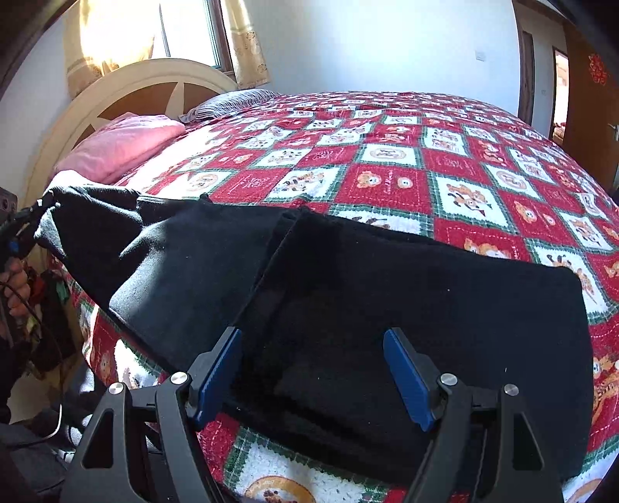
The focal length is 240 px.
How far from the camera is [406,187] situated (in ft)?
0.75

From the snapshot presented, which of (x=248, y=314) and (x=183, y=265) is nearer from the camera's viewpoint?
(x=248, y=314)

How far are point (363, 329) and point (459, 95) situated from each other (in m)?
2.45

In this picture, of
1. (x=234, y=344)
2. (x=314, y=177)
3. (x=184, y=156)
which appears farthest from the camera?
(x=184, y=156)

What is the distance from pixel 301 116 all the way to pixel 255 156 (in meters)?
0.32

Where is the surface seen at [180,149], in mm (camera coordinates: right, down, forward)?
(-413, -366, 598)

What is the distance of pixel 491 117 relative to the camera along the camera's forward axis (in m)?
0.55

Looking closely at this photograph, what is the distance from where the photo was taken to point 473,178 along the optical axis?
0.24 metres

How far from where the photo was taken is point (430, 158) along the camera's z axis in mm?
283

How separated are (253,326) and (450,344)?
0.380 feet

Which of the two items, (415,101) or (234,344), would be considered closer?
(234,344)

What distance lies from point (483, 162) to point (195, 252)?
1.350 ft

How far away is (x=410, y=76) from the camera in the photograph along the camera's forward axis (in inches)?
59.12

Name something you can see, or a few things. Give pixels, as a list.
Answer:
- headboard (128, 87)

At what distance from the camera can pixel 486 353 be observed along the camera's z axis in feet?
0.32

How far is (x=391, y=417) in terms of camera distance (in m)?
0.09

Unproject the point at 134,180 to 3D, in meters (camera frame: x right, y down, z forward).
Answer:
(-0.467, -0.224, 0.465)

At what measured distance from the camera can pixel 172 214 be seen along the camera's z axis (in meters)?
0.23
